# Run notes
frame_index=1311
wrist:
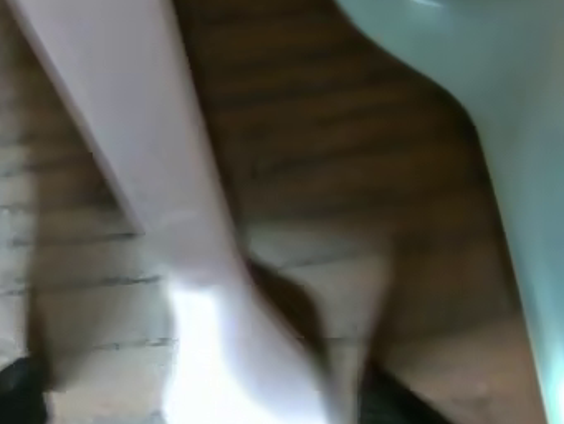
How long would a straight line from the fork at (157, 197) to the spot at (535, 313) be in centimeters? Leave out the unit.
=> 6.2
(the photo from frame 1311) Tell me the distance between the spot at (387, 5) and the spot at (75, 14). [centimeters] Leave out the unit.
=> 3.6
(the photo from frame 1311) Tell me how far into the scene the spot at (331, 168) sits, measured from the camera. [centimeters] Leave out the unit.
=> 7.8
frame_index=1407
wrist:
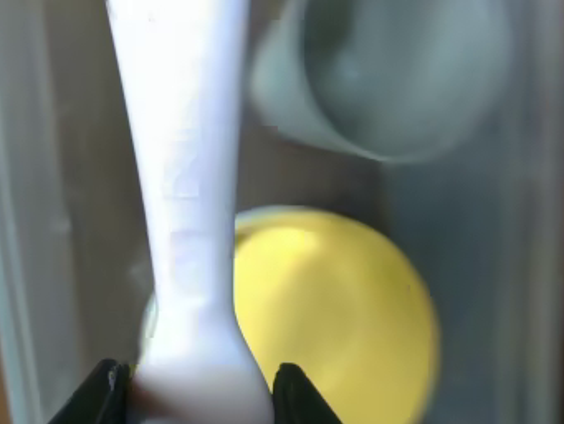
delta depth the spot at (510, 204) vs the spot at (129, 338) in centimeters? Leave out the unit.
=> 5.4
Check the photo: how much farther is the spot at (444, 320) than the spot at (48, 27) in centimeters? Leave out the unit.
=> 8.4
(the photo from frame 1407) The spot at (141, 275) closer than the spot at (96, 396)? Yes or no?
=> no
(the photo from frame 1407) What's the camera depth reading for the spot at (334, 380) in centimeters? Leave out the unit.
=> 24.8
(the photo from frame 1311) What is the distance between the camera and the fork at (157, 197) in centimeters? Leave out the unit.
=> 7.4
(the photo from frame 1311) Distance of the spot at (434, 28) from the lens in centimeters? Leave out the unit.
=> 6.5
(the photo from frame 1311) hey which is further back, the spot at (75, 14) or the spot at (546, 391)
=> spot at (546, 391)
